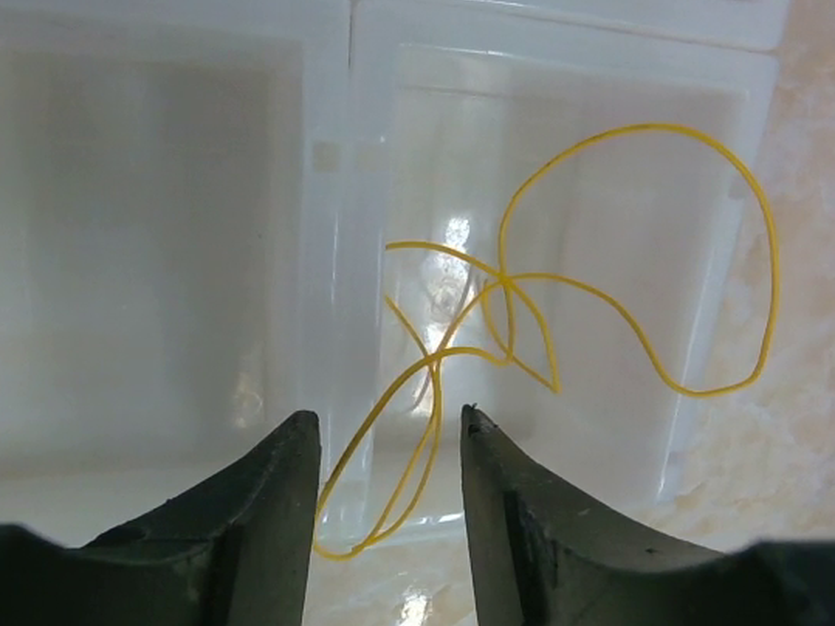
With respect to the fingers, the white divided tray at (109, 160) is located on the left.
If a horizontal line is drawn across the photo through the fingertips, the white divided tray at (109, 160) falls above it.
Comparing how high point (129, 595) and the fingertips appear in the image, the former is lower.
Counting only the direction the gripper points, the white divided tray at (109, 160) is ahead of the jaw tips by 9 centimetres.
